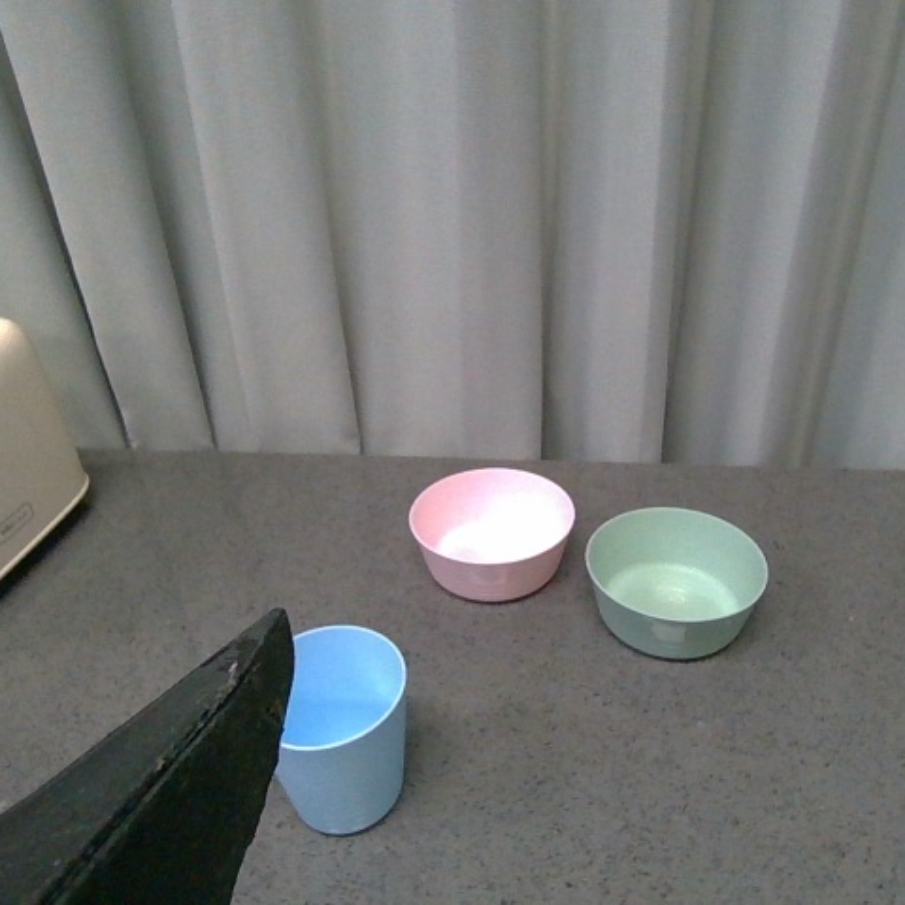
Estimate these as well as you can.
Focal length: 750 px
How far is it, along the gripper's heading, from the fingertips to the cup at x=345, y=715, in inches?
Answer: The along-axis distance from the fingertips to the cup at x=345, y=715 works out to 8.4 inches.
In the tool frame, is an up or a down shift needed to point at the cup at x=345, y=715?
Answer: In the gripper's frame, pointing straight at the cup at x=345, y=715 requires the gripper to move down.
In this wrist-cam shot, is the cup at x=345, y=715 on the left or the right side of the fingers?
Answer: To reach the cup at x=345, y=715, the hand has to go left.
